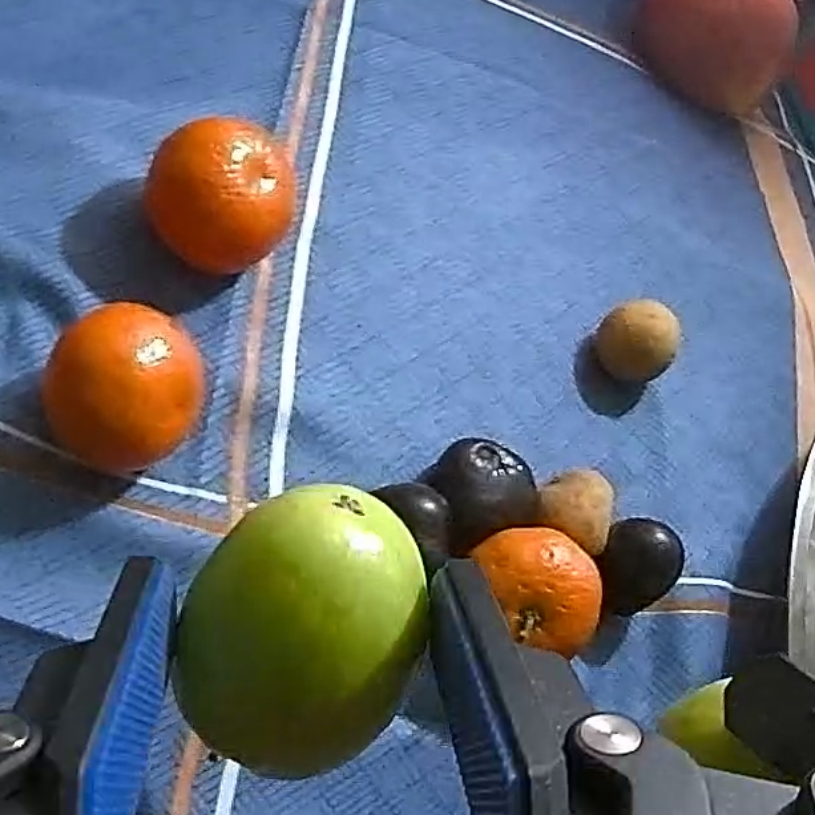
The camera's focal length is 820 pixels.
hey, quick one: if someone slid the orange near (126, 372) over to the green fruit near (303, 620), would it be getting closer to the camera or farther from it? Closer.
is the green fruit near (303, 620) narrow enough for a gripper opening of 5 cm? Yes.
Hey, quick question: would the orange near (126, 372) be too wide for the gripper if the fingers open to 2 cm? Yes.
Which way, right or left, should the orange near (126, 372) be shifted to be centred horizontally in the image? Right.
